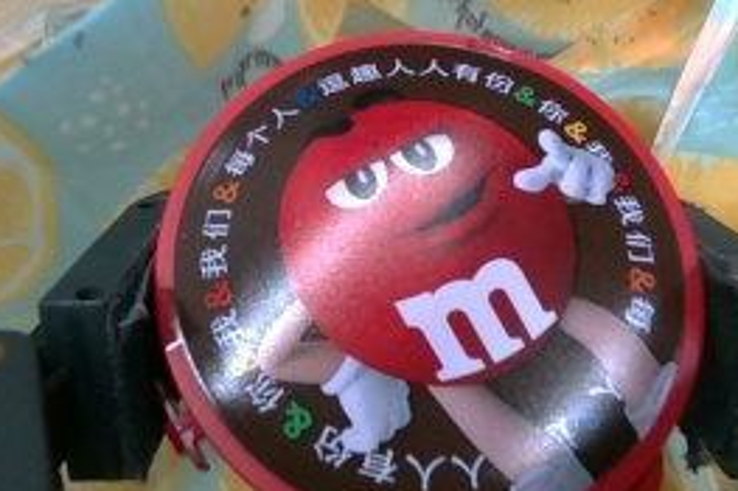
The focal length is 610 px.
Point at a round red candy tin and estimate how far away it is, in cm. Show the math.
Location: (419, 279)
Opposite edges: (155, 273), (697, 273)
Apparent size = 697 - 155 = 542 px
Physical size ~ 6.2 cm
Distance from the camera = focal length * physical size / apparent size = 610 * 6.2 / 542 = 7.0 cm
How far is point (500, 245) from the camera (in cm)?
6.9
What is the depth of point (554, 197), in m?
0.07
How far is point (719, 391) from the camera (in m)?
0.07
